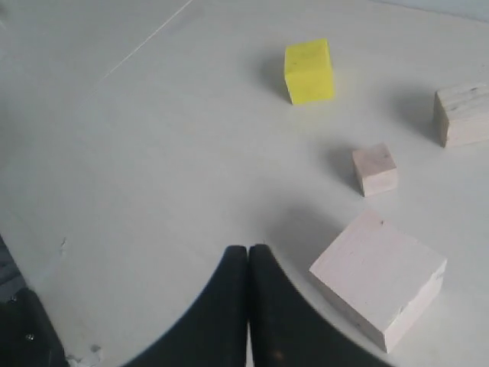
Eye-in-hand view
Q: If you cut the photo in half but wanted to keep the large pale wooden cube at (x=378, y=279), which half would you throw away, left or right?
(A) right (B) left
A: B
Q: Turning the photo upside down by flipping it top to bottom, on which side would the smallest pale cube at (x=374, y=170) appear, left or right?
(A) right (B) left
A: A
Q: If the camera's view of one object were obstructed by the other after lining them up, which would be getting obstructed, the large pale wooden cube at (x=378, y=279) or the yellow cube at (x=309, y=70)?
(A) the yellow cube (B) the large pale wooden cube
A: A
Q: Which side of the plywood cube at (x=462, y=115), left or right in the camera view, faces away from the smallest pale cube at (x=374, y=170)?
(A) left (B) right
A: B
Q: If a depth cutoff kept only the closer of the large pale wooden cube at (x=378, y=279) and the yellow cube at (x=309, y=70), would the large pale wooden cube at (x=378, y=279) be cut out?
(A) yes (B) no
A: B
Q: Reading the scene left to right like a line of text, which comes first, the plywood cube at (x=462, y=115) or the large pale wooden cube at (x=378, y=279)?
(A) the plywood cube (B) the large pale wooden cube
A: B
